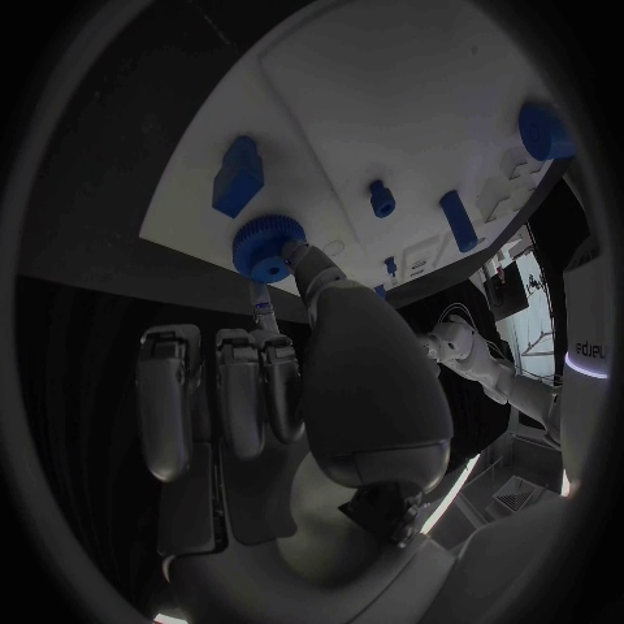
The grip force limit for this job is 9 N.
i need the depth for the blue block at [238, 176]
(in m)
Around 0.054 meters

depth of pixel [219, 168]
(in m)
Around 0.073 meters

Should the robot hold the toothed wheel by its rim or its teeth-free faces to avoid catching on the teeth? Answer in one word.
Faces

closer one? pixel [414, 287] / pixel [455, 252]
Pixel [455, 252]

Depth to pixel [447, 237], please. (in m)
Around 0.181 meters

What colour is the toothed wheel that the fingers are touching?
Blue

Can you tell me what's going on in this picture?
A robot hand is gripping a part at the edge of a pale table where several other parts are laid out, with a robot arm visible in the background.

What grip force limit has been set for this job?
9 N

